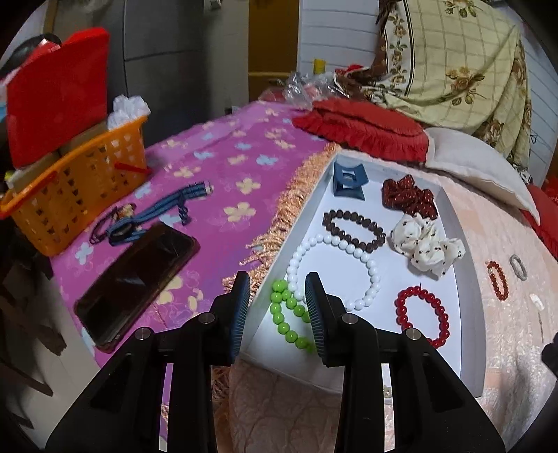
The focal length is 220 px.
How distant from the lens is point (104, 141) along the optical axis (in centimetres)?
22.0

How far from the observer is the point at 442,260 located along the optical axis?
0.165 metres

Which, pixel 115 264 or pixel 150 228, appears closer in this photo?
pixel 115 264

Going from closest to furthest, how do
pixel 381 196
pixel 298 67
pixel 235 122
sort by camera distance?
pixel 381 196 < pixel 235 122 < pixel 298 67

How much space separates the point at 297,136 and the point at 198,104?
3.594ft

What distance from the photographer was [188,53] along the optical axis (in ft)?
2.869

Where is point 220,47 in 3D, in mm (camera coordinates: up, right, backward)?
(1286, -388, -1087)

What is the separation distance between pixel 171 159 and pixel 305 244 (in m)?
0.347

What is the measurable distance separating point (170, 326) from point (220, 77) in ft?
5.405

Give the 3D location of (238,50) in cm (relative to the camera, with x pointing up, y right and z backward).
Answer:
(120.0, -25.3, -106.0)

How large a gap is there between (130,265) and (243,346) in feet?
0.503

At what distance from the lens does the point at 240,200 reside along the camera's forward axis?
29.3cm

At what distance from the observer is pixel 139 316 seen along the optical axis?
16.0cm

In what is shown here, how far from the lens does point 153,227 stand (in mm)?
239

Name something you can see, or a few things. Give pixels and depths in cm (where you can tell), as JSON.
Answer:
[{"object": "orange basket", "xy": [77, 195]}, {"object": "brown bracelet", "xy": [352, 218]}, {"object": "purple flowered cloth", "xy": [227, 157], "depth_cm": 40.0}, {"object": "white bead bracelet", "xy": [366, 258]}, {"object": "phone", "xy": [140, 279], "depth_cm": 18.4}, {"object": "blue strap", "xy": [164, 209], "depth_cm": 26.9}]

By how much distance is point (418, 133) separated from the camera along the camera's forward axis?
40.2 centimetres

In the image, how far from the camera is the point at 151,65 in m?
0.693

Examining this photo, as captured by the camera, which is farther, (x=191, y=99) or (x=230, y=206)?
(x=191, y=99)
